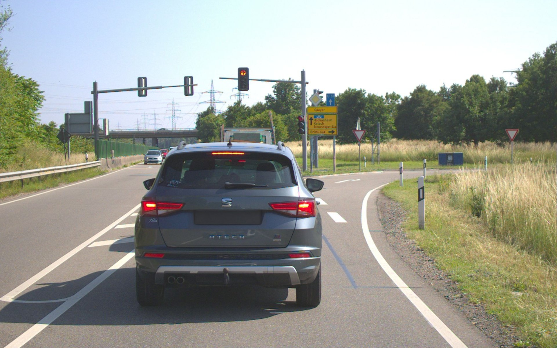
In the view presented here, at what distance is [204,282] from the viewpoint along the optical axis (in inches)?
354

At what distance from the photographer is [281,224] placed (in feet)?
29.3

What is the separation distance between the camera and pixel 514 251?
51.9 feet

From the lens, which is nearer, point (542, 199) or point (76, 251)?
point (76, 251)

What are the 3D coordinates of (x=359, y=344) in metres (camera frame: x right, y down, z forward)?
(0.67, 1.40, 8.06)

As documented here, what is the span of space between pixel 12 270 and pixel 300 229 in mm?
5128

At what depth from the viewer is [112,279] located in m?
11.8

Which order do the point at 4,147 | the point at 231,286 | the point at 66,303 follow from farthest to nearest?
the point at 4,147 > the point at 66,303 > the point at 231,286

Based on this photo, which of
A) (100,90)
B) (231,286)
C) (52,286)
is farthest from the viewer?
(100,90)

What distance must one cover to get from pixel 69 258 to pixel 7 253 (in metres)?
1.29

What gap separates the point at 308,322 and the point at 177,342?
1.39 m

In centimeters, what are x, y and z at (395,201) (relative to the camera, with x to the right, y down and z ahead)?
(366, 94, 3056)

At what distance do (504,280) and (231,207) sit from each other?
13.9 feet

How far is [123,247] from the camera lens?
51.0 ft

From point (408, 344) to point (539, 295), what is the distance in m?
3.94

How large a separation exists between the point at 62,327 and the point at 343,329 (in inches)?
96.0

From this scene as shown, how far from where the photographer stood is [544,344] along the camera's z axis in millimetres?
7929

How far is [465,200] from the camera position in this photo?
27.0 m

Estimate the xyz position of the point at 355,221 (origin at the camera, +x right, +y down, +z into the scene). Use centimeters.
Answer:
(170, 111, 2151)

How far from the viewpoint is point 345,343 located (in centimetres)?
801

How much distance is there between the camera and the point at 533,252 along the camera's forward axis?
16.4 meters

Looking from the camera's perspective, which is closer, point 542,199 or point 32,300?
point 32,300

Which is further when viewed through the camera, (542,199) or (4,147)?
(4,147)
